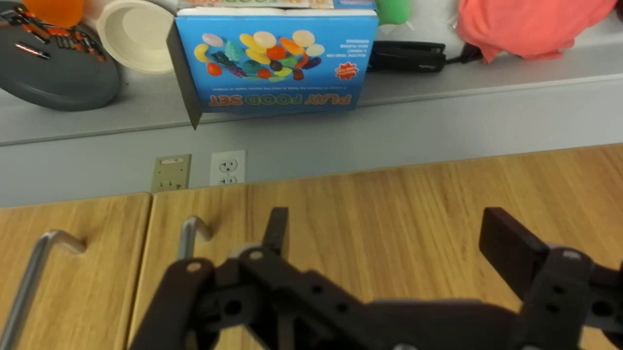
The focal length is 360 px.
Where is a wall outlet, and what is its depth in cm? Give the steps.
Position in the image: (172, 168)
Endpoints: (153, 175), (189, 171)
Apparent size = √((189 − 153)² + (175 − 171)²) = 36 px
Real size ≈ 6.9 cm
Distance from the camera = focal length × real size ÷ apparent size = 360 × 6.9 ÷ 36 = 69.0 cm
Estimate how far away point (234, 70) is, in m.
0.55
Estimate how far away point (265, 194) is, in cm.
22.8
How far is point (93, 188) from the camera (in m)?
0.67
